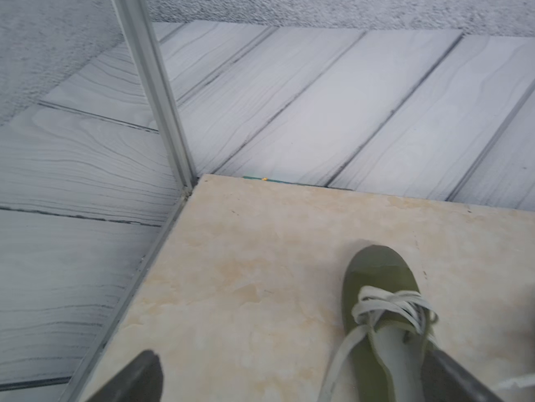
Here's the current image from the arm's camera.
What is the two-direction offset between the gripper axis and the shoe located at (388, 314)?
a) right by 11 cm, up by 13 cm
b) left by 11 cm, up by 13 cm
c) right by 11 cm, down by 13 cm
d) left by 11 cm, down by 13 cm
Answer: c
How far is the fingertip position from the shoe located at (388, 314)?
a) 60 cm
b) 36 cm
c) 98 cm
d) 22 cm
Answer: d
